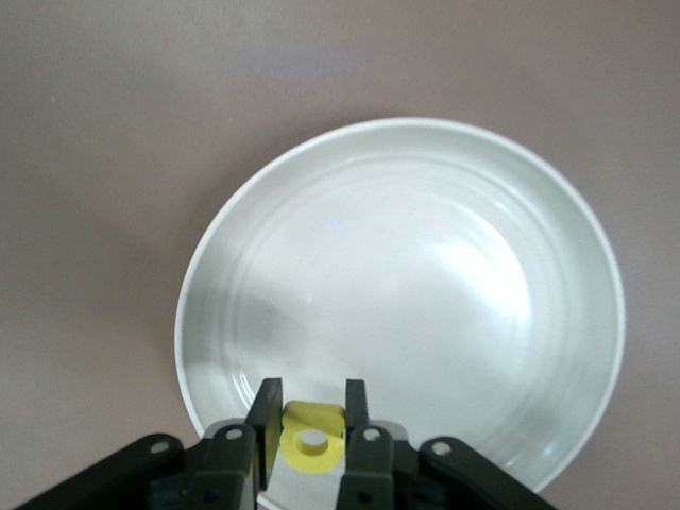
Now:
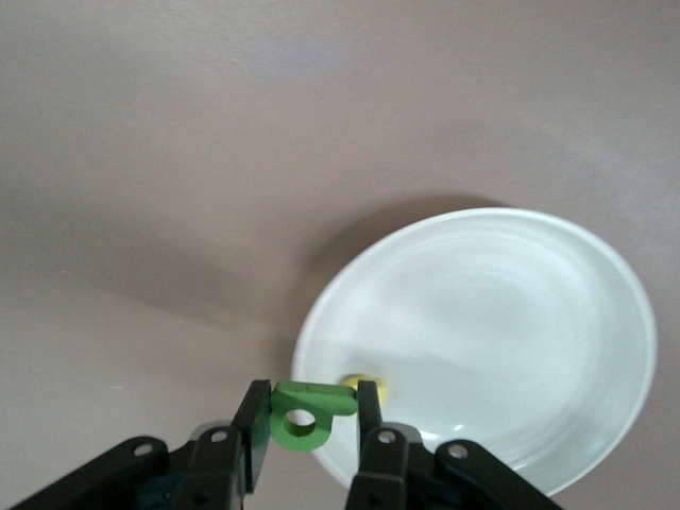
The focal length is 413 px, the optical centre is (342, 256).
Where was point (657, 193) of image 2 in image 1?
[647, 168]
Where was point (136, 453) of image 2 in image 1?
on the gripper
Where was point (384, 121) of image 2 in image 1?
[353, 14]
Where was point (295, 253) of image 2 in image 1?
[221, 156]
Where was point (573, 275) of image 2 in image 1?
[545, 242]
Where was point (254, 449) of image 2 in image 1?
on the gripper
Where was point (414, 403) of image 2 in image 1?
[336, 379]
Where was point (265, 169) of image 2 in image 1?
[202, 42]
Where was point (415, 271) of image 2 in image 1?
[362, 202]
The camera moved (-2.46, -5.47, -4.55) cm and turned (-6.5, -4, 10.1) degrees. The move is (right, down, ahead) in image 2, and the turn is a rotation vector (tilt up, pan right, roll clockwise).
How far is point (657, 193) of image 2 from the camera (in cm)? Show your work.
Match in image 1: (647, 168)
Lens distortion: small
Corrected for the turn = (647, 168) rotated by (6.5, 4, -10.1) degrees = (681, 50)
Parallax in y = 50 − 193 = -143 px
Pixels from centre = 50 − 256 = -206 px
Depth = (focal length × move down − pixels from centre × move ahead) / parallax = (413 × (-5.47) − (-206) × (-4.55)) / (-143) = (-2259.11 − 937.3) / (-143) = -3196.41 / (-143) = 22.4 cm
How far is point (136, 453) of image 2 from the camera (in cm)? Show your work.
Match in image 1: it moves with the camera, so can't triangulate
Depth ≈ 10.7 cm
